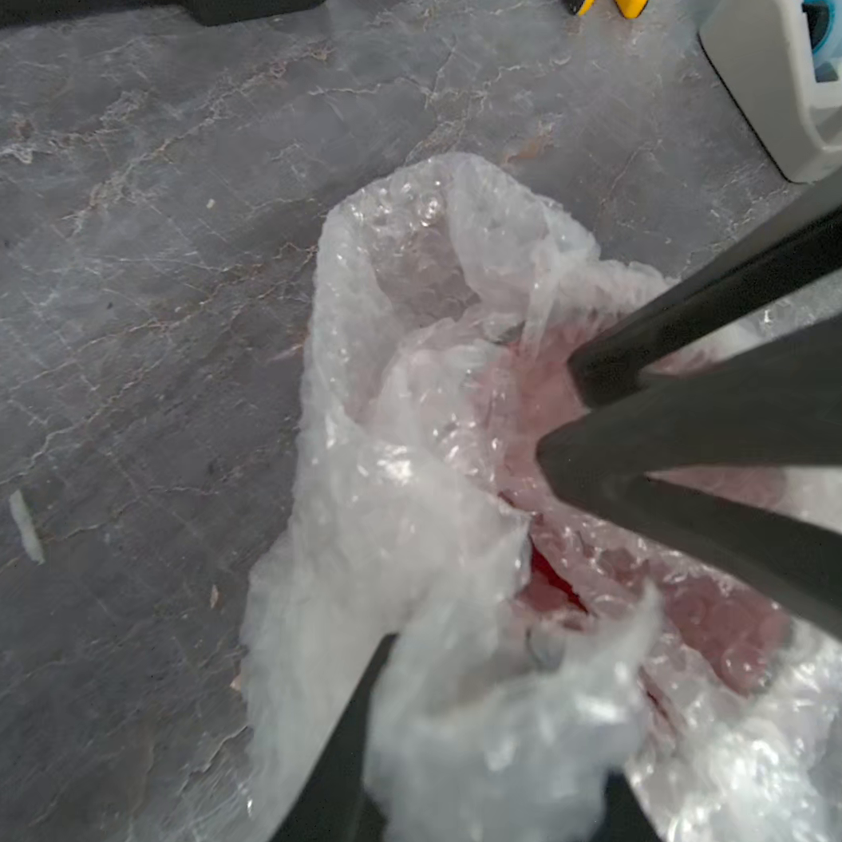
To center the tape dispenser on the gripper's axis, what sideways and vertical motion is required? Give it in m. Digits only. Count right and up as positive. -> +0.183, +0.098
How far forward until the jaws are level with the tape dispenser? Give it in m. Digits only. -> 0.290
